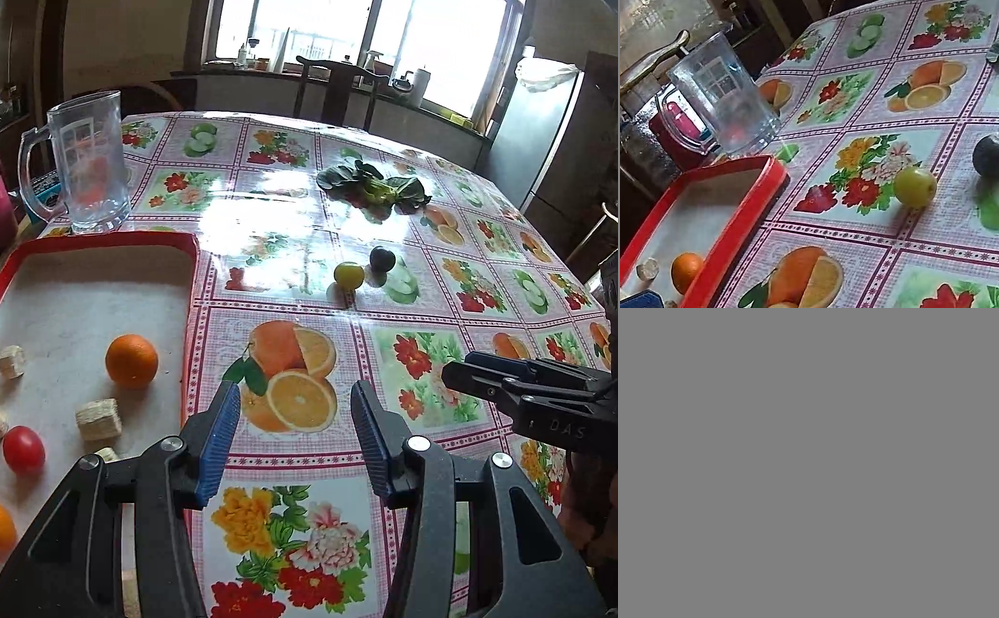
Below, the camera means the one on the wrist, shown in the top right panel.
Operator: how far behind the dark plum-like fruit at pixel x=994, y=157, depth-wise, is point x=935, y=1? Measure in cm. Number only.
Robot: 24.5
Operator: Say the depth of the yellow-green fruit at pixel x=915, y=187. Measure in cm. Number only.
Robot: 20.2
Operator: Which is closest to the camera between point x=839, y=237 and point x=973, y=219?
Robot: point x=973, y=219
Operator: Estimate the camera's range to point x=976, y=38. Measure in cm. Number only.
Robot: 35.0
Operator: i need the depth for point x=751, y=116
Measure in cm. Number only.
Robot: 42.8
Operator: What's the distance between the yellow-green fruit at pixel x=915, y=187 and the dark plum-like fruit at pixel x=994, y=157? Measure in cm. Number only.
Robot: 5.1
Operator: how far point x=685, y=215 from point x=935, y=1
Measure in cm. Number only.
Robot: 41.0
